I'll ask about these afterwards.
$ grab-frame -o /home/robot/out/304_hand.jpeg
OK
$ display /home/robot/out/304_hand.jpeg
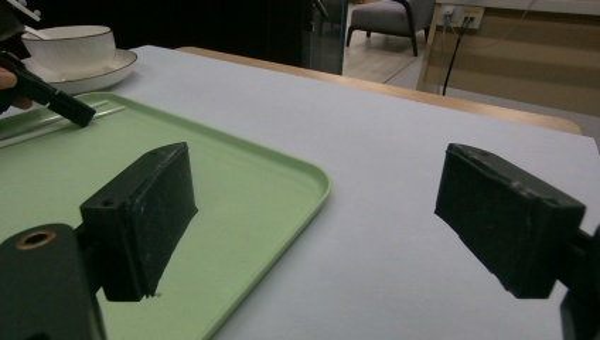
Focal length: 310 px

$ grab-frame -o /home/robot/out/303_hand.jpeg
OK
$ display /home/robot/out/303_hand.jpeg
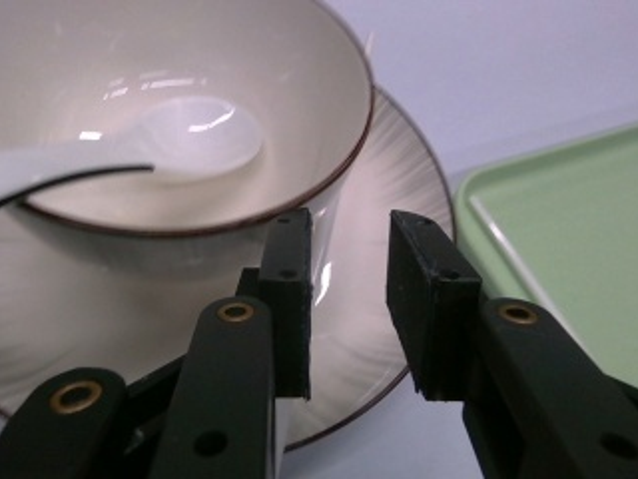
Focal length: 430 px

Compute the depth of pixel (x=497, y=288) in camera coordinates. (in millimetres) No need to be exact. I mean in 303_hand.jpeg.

~187 millimetres

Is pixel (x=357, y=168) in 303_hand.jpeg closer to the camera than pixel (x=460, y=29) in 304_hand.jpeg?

yes

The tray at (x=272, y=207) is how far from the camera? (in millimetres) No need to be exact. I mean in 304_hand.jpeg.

~245 millimetres

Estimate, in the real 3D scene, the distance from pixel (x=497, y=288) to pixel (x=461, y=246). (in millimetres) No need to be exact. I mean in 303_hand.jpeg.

~24 millimetres

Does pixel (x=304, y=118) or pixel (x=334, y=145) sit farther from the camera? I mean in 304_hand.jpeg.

pixel (x=304, y=118)

